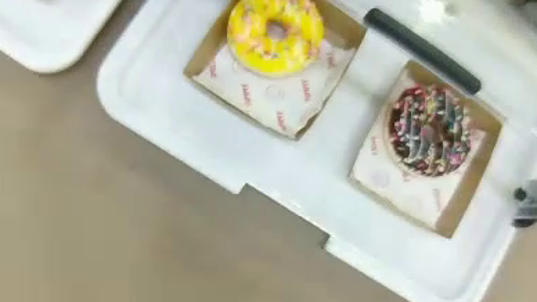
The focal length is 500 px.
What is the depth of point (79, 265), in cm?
47.5
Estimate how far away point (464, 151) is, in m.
0.477
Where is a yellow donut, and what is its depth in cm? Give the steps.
Position in the image: (270, 6)
Endpoints: (228, 19), (319, 42)
Size in pixels = sqrt((319 - 228)**2 + (42 - 19)**2) = 94 px
Physical size ~ 9.1 cm
Distance = focal length * physical size / size in pixels = 500 * 9.1 / 94 = 48.4 cm
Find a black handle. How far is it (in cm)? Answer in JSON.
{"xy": [378, 20], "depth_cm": 30.8}
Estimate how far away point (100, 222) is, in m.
0.479
